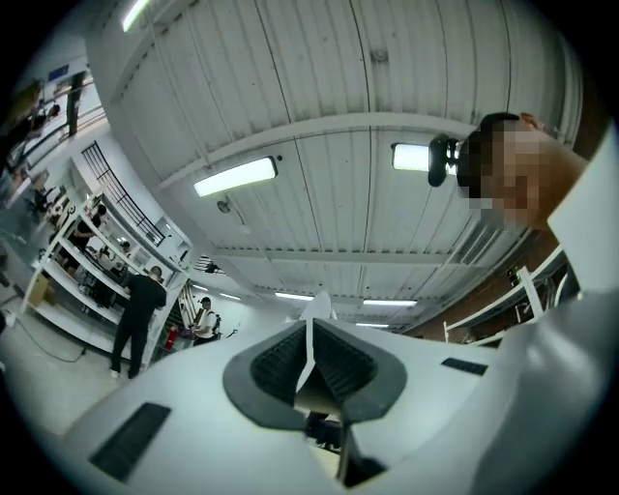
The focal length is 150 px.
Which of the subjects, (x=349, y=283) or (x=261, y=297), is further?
(x=261, y=297)

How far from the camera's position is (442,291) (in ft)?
10.000

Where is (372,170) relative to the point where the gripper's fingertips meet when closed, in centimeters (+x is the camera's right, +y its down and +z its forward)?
(68.0, -89.5, 129.2)

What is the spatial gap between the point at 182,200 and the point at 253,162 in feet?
7.334

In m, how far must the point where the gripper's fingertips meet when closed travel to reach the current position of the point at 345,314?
6.354

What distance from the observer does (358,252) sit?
2481 mm

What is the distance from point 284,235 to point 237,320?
16.103ft

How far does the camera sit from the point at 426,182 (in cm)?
131.8

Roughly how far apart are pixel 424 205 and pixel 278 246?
2.466m

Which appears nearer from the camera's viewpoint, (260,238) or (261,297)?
(260,238)

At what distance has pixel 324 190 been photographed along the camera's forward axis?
1723mm

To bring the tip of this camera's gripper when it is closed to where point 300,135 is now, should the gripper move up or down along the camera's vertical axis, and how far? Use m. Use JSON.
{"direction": "up", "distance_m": 1.185}

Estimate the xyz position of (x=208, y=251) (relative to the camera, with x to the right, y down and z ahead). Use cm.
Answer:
(-246.3, 8.4, 318.7)

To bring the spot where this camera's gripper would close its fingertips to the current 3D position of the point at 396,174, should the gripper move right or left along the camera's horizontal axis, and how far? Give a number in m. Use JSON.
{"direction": "right", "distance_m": 0.942}

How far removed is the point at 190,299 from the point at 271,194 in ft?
20.761

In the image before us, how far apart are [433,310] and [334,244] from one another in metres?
4.374

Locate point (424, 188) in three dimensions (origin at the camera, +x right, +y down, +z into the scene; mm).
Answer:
(1336, -704, 1376)

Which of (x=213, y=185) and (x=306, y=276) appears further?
(x=306, y=276)

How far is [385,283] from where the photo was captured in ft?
10.348

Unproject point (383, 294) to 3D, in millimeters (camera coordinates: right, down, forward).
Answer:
(1999, 1238, 3600)

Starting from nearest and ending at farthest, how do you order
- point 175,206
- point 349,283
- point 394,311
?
point 175,206, point 349,283, point 394,311

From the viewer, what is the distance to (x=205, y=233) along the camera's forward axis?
117.45 inches

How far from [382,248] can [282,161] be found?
1.986 metres

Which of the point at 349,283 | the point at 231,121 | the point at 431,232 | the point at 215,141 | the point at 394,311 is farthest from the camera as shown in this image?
the point at 394,311

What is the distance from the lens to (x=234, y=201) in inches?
82.82

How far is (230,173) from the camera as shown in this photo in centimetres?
131.8

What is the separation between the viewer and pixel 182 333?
384.1 cm
